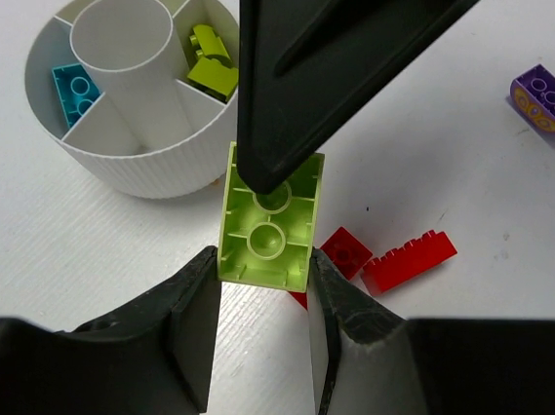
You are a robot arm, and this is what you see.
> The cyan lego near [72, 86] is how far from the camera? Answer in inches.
Depth: 11 inches.
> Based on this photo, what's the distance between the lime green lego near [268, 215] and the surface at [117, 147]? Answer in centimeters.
I'd say 19 centimeters.
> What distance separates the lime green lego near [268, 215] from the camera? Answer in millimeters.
Its depth is about 133 millimeters.
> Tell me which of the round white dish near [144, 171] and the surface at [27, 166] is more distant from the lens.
the surface at [27, 166]
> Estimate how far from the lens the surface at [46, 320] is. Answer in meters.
About 0.29 meters.
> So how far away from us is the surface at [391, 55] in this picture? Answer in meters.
Its depth is about 0.10 meters.
